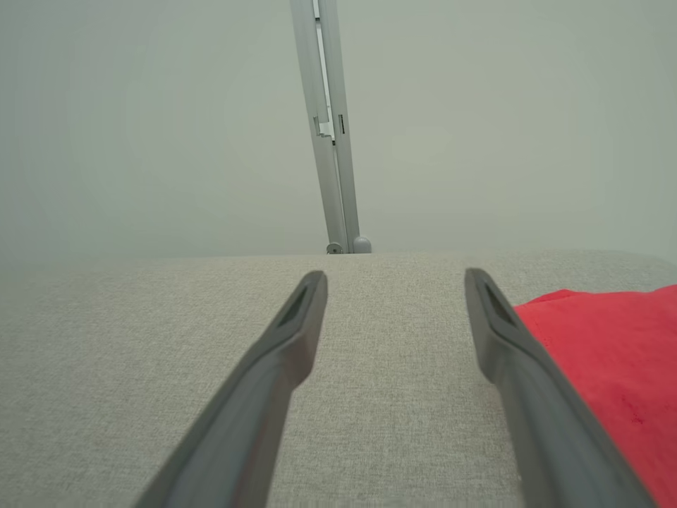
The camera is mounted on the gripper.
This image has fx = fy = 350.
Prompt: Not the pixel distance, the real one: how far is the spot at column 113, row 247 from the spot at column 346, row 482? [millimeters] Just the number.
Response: 910

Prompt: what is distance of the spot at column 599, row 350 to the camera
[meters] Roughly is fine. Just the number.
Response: 0.19

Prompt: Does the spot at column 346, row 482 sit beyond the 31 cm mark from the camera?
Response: no

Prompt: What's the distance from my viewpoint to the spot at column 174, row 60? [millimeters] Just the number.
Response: 671

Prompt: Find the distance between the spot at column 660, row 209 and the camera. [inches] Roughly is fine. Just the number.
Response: 24

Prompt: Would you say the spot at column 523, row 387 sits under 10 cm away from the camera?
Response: yes

